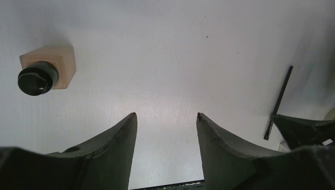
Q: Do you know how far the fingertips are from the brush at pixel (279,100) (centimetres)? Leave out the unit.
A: 32.6
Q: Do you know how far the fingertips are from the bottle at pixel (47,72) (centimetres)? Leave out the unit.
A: 10.0
